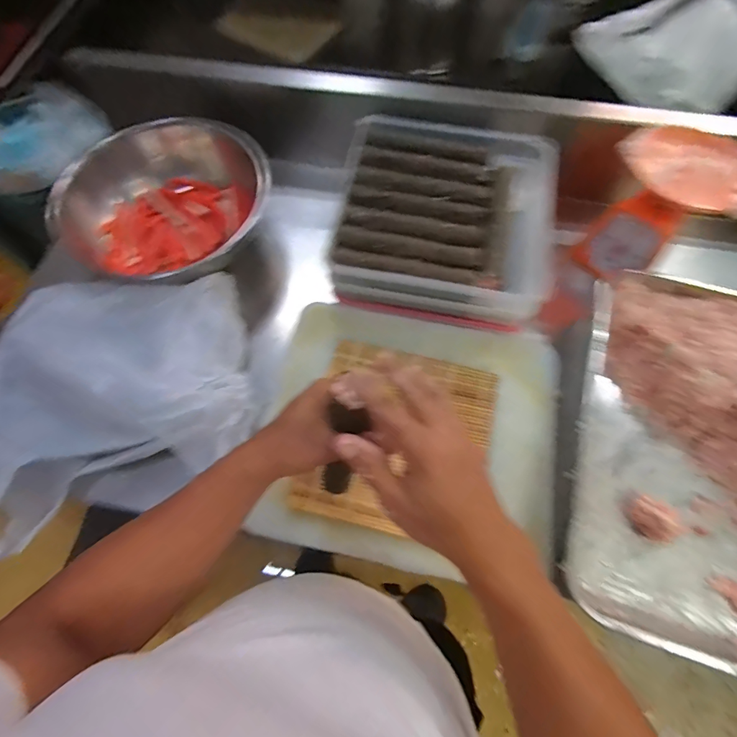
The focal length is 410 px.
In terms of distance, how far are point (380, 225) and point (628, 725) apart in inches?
22.20

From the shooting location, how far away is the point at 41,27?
1.56 meters

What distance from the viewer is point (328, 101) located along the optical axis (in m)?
0.92

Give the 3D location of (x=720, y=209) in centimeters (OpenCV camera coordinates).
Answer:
(46.3, -20.9, 54.0)

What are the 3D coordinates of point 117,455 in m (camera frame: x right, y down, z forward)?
(-0.327, 0.114, 0.534)

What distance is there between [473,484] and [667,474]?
0.44 m

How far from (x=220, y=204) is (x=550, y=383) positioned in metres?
0.60

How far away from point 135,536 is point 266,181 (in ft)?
1.71

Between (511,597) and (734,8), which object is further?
(734,8)

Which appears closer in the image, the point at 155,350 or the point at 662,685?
the point at 155,350

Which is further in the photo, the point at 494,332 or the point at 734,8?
the point at 734,8

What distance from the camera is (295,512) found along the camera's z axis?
0.52 meters

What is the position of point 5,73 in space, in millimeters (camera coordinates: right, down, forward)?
(-1295, -1056, 1466)

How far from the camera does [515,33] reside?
137.7 centimetres

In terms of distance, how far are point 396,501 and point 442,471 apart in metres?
0.04

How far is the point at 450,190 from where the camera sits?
0.61m

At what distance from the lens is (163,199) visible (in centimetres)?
70.4

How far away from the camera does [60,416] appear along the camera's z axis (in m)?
0.49

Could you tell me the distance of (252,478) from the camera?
36.3cm

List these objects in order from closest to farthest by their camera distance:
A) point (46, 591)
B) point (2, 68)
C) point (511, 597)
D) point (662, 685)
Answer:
point (511, 597)
point (46, 591)
point (662, 685)
point (2, 68)

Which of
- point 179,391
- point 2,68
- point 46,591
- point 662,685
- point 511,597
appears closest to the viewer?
point 511,597

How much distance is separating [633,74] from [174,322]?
3.222 ft

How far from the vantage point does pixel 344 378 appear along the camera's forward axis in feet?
1.14
